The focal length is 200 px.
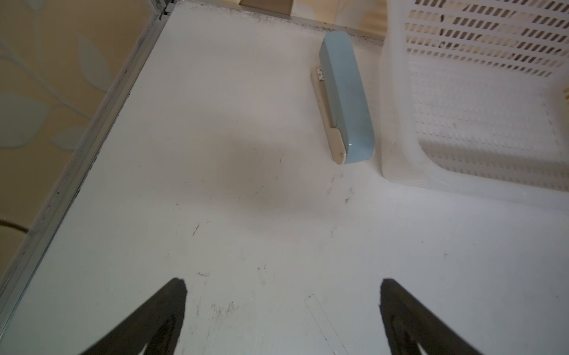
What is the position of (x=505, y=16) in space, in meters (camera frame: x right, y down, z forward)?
(0.297, -0.201, 0.265)

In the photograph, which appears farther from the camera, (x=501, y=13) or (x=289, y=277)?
(x=501, y=13)

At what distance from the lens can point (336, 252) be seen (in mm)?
227

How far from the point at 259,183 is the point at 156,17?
0.37 m

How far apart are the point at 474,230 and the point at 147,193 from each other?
0.40 m

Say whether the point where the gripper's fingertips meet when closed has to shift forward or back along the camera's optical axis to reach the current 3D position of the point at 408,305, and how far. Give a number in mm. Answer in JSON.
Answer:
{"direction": "back", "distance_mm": 19}

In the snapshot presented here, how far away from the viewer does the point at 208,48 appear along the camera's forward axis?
0.31 meters

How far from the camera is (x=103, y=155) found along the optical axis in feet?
0.81

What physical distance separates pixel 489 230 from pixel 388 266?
0.14m

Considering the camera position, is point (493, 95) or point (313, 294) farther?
point (493, 95)

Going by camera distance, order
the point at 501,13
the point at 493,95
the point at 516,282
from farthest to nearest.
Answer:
the point at 493,95 → the point at 501,13 → the point at 516,282

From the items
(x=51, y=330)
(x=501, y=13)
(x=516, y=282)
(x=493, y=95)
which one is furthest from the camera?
(x=493, y=95)

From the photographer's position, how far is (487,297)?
0.22m

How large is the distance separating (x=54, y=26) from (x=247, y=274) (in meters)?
0.36

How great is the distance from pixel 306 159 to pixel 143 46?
34.9 cm

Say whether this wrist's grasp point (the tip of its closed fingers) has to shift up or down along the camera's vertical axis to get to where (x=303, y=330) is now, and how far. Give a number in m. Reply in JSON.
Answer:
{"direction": "down", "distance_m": 0.095}

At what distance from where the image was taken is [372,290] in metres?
0.22

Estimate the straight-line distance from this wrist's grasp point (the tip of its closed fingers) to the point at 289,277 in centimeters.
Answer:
13.3

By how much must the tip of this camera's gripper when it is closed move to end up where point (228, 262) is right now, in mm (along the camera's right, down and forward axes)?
(-59, 37, 123)

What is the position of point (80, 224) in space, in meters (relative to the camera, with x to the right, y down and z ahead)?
(-0.226, 0.050, 0.219)

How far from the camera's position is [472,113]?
29.5 cm

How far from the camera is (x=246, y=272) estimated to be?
215 millimetres

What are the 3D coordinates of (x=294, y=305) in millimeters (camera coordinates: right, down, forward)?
(11, 126, 208)

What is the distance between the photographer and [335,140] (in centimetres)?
24.6

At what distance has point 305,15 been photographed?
1.184 feet

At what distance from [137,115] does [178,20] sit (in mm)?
174

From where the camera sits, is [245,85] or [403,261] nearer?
[403,261]
